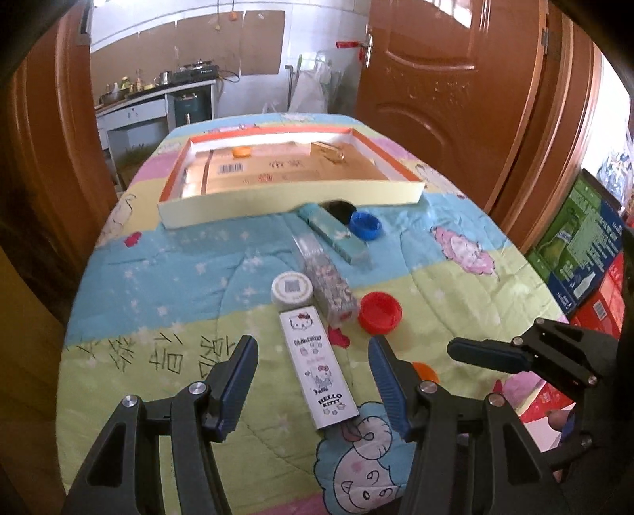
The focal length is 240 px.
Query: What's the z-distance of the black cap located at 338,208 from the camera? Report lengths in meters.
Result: around 0.240 m
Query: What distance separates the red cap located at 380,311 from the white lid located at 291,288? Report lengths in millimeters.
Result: around 65 mm
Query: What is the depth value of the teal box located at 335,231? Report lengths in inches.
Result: around 8.5 in
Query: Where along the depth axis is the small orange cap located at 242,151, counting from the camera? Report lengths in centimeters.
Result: around 32.4 cm
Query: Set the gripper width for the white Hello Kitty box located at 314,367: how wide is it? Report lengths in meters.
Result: around 0.025 m
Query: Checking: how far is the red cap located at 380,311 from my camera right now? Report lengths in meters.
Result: around 0.170 m
